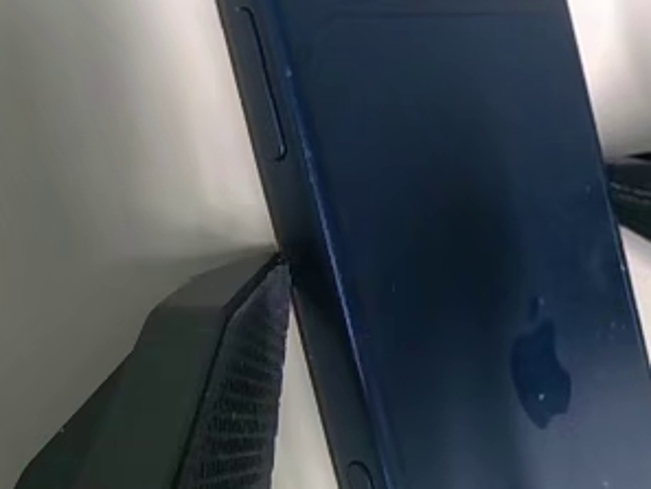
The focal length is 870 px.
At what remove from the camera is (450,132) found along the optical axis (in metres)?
0.117

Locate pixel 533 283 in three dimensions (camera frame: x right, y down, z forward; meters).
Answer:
(0.031, 0.006, 0.129)

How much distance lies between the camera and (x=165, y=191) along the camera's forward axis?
9.6cm

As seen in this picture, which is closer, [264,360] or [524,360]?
[264,360]

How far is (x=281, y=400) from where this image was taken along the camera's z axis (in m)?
0.104

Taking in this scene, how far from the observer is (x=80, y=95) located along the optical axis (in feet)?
0.302

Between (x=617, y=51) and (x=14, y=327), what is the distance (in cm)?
14.8

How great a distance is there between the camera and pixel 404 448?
104mm

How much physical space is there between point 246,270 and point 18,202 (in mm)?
25

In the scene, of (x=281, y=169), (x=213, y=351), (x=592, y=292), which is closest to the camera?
(x=213, y=351)

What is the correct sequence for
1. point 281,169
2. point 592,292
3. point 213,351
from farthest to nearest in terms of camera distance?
point 592,292
point 281,169
point 213,351

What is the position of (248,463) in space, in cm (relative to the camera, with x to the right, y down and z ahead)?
(-0.8, 2.2, 8.8)

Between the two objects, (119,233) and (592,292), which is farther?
(592,292)

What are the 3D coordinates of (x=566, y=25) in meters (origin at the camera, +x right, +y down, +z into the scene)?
(0.042, -0.038, 0.145)

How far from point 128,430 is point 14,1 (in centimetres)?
4.7

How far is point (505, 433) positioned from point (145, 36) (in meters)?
0.070

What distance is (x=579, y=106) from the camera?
0.146 meters

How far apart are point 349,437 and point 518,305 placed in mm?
36

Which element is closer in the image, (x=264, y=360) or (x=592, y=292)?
(x=264, y=360)

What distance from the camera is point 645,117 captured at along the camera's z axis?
193mm

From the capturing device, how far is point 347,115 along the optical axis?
0.104m

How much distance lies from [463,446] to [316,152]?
0.142 ft

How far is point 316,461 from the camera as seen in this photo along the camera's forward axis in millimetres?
107
